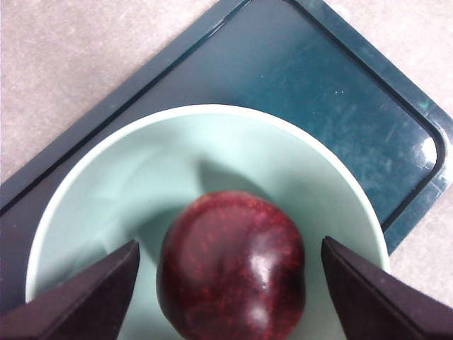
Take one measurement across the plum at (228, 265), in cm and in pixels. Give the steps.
Actual span ~ 5.2 cm
Endpoints: (159, 265), (304, 265)
Apparent span = 304 - 159 = 145 px
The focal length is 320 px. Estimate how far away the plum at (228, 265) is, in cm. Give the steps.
Depth = focal length * actual span / apparent span = 320 * 5.2 / 145 = 11.5 cm
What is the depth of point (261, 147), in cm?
13.6
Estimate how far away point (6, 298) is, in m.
0.156
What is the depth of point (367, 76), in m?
0.186
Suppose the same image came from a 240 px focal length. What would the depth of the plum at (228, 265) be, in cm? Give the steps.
Depth = focal length * actual span / apparent span = 240 * 5.2 / 145 = 8.6 cm
